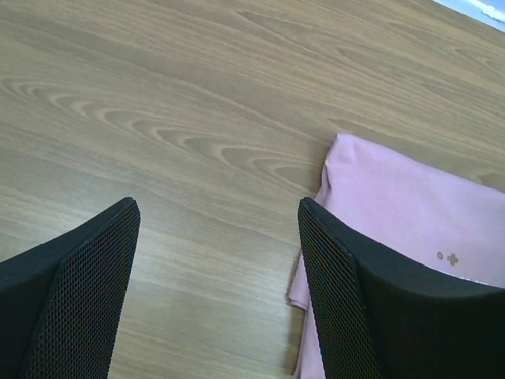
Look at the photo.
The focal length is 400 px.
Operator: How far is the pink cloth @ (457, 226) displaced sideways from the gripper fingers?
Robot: 233 mm right
